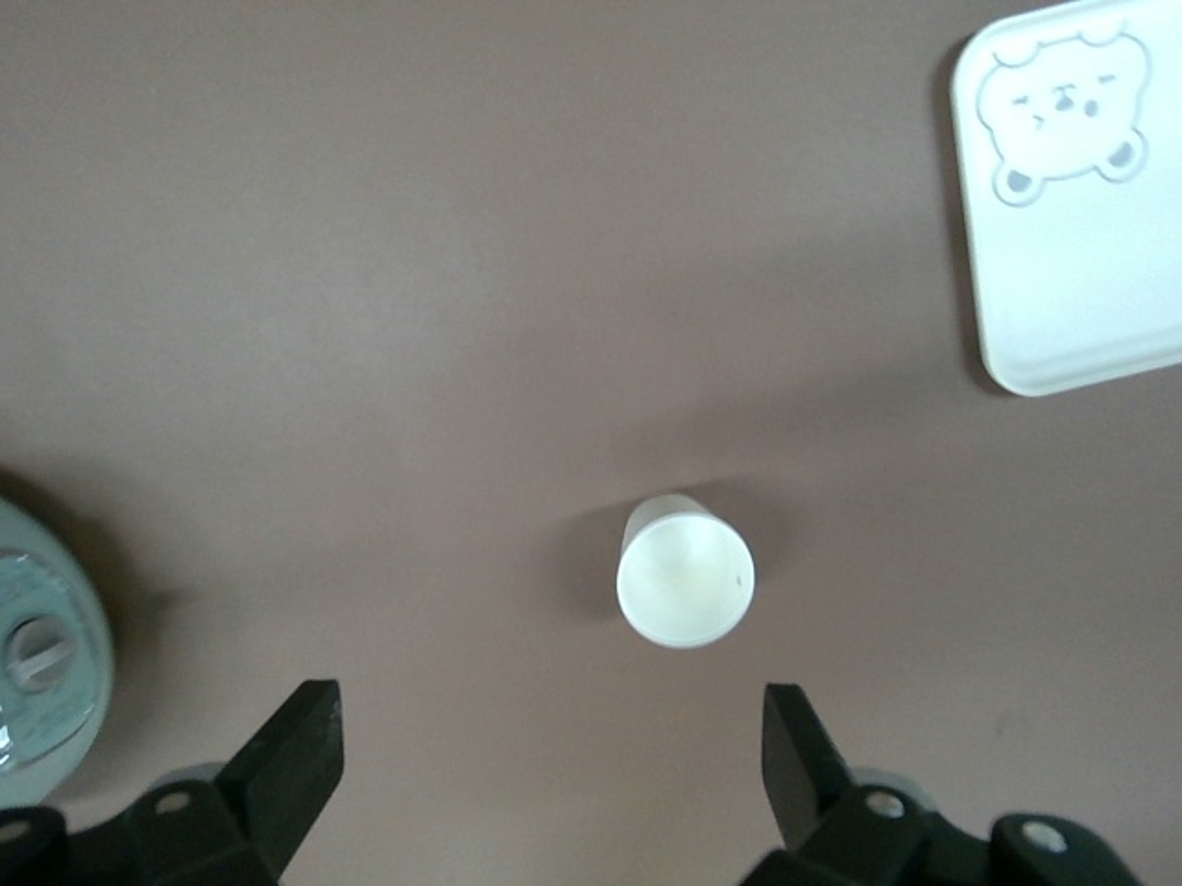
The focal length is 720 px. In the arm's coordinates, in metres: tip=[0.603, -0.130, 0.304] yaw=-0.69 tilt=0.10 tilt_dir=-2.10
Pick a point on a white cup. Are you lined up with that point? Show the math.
White cup: pixel (711, 573)
Where the gripper would land: (572, 459)
Gap right in the picture ≈ 0.081 m
Gap up in the picture ≈ -0.057 m
Picture right, in the arm's axes = (cos(yaw), sin(yaw)) = (cos(-0.69), sin(-0.69)) = (0.771, -0.637)
Picture up, in the arm's axes = (-sin(yaw), cos(yaw)) = (0.637, 0.771)
Move = gap right × picture right + gap up × picture up = 0.081 × (0.771, -0.637) + (-0.057) × (0.637, 0.771) = (0.026, -0.096) m
Goal = tip + move = (0.603, -0.130) + (0.026, -0.096) = (0.629, -0.226) m
Length of the move = √(0.026² + (-0.096)²) = 0.099 m
Lined up (within 0.02 m)? 0.099 ≥ 0.02, so no
